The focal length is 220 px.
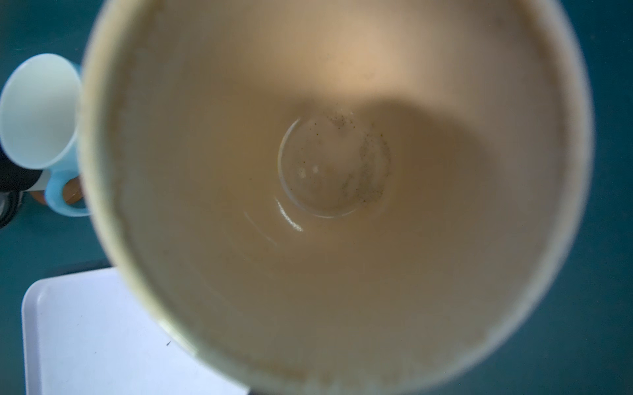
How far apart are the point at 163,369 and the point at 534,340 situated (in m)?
0.383

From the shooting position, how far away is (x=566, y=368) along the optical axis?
19.7 centimetres

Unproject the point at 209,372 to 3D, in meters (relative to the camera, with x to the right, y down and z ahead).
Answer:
(-0.120, 0.198, 0.245)

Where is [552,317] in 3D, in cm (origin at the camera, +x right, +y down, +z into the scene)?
(21.2, 11.5, 20.1)

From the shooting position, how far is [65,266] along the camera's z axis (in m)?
0.285

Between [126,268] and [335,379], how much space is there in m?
0.050

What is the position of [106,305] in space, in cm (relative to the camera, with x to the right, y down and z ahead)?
(-25.7, 14.2, 27.0)

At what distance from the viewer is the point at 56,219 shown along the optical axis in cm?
29.1

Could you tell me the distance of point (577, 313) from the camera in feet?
0.650

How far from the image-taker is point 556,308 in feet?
0.659

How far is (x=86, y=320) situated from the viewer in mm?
274

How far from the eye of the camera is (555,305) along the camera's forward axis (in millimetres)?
201

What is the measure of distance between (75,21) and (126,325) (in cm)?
38.6

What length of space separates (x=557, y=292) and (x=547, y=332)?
35 millimetres

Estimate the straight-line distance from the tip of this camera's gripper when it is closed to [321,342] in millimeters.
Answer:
36

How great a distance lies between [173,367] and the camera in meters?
0.252

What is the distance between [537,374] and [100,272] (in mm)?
475

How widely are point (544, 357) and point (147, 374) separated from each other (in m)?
0.410

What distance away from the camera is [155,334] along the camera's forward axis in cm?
25.8

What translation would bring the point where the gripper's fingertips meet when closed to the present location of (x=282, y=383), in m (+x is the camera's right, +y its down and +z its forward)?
(-0.006, -0.010, -0.047)
